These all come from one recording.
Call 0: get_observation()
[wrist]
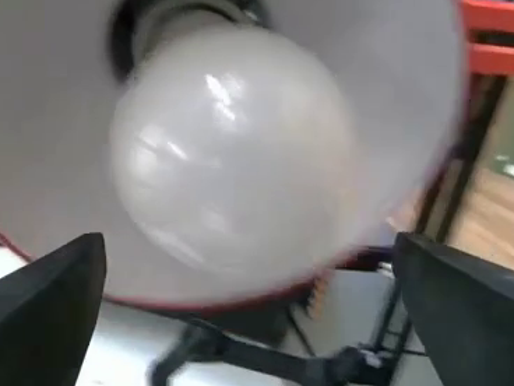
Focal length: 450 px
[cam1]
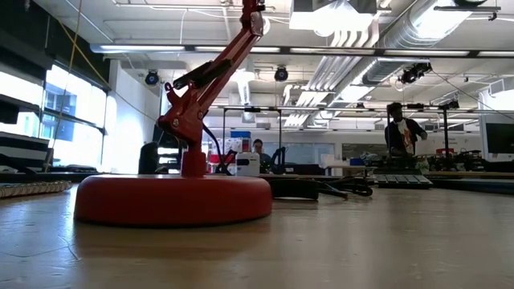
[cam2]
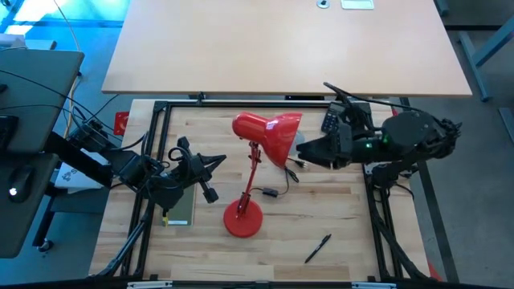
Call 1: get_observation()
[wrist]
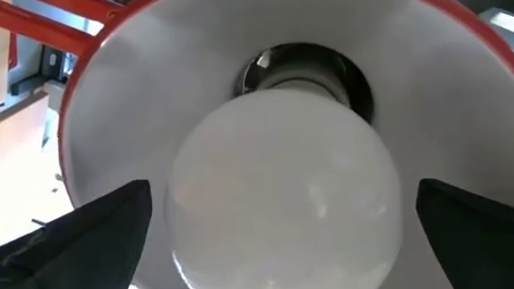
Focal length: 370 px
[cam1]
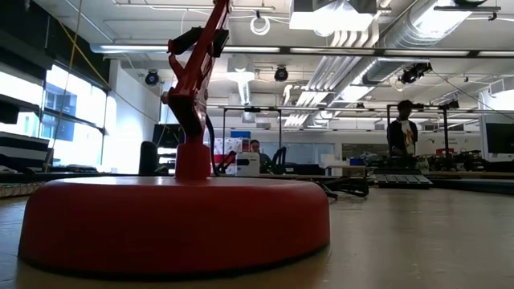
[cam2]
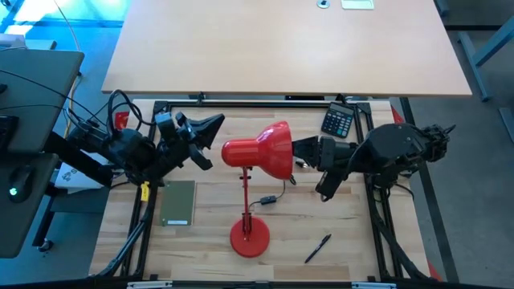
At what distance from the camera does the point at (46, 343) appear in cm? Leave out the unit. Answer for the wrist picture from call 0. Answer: 7.5
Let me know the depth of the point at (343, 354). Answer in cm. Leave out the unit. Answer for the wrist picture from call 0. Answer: 87.4
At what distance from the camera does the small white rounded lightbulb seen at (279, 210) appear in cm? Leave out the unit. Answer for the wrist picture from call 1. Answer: 8.5
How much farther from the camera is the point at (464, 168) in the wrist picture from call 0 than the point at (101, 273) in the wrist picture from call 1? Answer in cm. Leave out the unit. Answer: 67.5
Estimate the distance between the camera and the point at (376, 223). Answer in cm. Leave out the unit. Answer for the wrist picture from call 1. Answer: 8.5
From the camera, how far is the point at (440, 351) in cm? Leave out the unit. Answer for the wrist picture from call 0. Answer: 9.4
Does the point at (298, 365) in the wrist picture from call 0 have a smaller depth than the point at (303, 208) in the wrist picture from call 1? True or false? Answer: false
